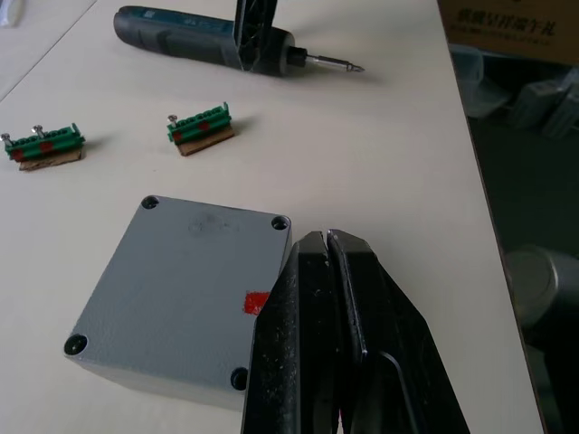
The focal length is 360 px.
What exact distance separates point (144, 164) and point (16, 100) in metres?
0.142

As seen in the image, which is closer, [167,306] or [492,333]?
[167,306]

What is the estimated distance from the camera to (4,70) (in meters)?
0.315

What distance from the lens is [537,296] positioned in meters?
0.293

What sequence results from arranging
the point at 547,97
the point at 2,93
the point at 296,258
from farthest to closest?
the point at 547,97 > the point at 2,93 > the point at 296,258

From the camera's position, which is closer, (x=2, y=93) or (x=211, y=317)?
(x=211, y=317)

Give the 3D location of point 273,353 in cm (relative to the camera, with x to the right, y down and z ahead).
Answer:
(-0.3, 2.3, 6.0)

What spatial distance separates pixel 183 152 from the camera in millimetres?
257

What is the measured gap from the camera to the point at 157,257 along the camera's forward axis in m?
0.149

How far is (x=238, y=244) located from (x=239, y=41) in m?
0.175

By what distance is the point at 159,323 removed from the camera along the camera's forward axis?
0.132 metres

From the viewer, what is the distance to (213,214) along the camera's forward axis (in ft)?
0.535

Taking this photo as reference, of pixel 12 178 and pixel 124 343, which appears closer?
pixel 124 343

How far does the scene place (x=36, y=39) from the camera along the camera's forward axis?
0.343m

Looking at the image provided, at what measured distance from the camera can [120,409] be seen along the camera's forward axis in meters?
0.164

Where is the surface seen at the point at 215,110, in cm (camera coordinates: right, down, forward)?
(-5.4, -7.8, 26.0)

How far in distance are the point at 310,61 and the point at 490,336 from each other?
239mm

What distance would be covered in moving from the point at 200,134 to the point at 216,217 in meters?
0.119

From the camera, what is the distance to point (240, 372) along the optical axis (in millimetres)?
122

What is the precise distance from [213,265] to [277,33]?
205mm

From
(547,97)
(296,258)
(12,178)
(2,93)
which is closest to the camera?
(296,258)

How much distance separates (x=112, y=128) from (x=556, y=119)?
141.0 centimetres

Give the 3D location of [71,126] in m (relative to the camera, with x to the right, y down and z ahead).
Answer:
(-0.173, -0.072, 0.278)
